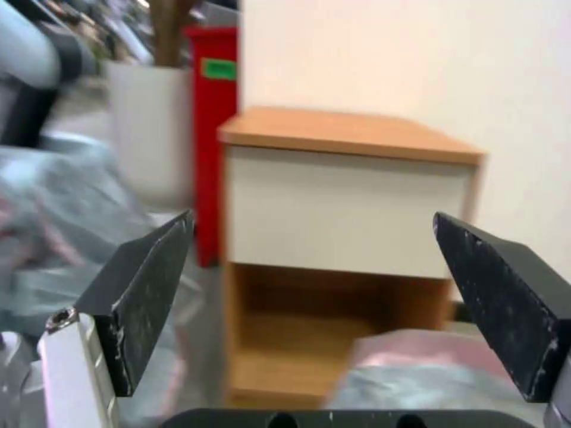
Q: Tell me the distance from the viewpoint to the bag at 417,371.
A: 281 millimeters.
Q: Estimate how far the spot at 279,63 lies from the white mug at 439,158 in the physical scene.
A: This photo doesn't show any white mug.
